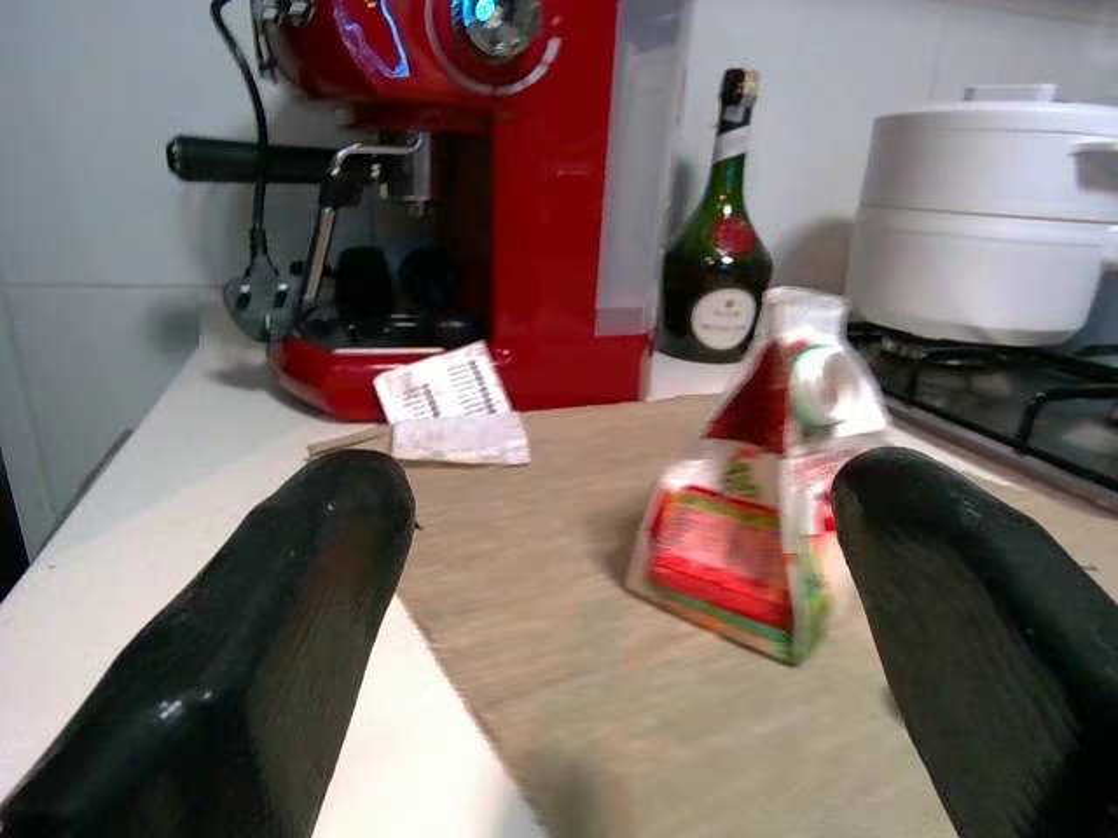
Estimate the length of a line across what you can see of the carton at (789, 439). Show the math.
True size ≈ 13.1 cm
Edge pixels: (711, 630), (843, 307)
Size in pixels = √((843 - 711)² + (630 - 307)²) = 349 px
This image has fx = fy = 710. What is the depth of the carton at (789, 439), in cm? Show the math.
Depth = focal length × true size / size in pixels = 710 × 13.1 / 349 = 26.7 cm
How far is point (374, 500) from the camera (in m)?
0.088
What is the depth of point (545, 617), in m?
0.265
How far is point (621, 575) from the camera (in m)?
0.292
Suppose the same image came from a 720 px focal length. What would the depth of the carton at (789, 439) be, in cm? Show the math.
Depth = focal length × true size / size in pixels = 720 × 13.1 / 349 = 27.0 cm
